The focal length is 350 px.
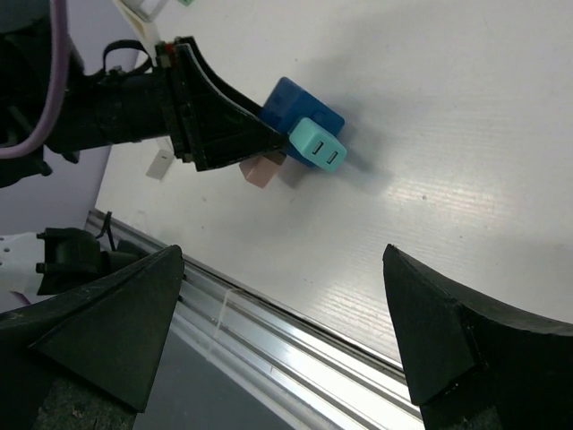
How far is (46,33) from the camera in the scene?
0.750 feet

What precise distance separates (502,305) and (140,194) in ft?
2.090

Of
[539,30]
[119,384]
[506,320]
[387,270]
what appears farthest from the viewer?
[539,30]

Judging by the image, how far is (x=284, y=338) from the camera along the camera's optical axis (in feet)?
1.188

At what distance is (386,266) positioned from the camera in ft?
0.472

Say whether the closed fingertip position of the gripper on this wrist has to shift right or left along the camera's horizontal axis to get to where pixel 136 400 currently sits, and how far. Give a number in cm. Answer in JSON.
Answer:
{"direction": "left", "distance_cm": 4.3}

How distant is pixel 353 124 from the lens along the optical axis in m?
0.359

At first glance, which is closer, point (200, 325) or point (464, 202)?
point (464, 202)

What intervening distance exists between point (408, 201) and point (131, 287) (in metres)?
0.252

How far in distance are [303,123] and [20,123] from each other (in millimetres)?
222

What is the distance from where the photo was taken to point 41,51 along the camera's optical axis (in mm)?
232

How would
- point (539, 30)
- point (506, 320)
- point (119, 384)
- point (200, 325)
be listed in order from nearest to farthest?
1. point (506, 320)
2. point (119, 384)
3. point (539, 30)
4. point (200, 325)

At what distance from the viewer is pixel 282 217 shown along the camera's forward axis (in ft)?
1.305

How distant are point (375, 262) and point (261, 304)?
14.6 centimetres

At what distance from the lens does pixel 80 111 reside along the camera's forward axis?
27.4 centimetres

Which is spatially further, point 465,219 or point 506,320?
point 465,219

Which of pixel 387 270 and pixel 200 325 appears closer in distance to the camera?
pixel 387 270

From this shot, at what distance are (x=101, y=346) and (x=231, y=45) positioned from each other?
0.534 meters

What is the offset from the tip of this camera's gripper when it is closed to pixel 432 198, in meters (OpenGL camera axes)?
(0.121, 0.031, -0.143)

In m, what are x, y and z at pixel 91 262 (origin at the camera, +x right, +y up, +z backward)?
(-0.269, -0.065, -0.466)

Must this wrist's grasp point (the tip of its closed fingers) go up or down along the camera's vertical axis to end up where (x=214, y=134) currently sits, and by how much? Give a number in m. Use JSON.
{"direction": "up", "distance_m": 0.085}

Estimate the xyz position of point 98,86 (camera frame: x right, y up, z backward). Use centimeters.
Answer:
(-15.4, 10.0, -27.6)

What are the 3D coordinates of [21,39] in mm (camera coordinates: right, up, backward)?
(-174, 111, -222)

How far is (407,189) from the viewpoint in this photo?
1.012 feet

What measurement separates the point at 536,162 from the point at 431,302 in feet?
0.698

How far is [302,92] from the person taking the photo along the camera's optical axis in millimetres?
319

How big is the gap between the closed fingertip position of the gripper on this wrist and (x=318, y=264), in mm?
210
